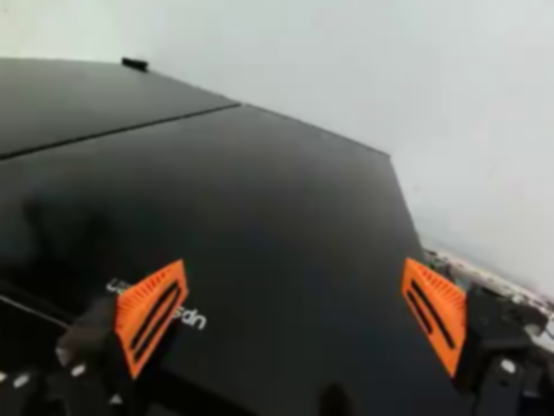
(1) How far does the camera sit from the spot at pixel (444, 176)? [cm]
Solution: 78.4
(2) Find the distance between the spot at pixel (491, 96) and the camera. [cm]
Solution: 67.5
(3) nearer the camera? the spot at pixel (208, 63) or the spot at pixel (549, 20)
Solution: spot at pixel (549, 20)
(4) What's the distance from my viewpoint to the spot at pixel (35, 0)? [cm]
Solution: 92.6
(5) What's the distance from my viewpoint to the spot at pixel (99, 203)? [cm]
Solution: 27.5
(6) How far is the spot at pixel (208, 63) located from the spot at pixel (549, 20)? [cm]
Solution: 88.3
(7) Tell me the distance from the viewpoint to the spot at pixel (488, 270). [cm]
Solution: 84.9
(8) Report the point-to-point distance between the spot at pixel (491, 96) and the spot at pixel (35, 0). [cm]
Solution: 142.9
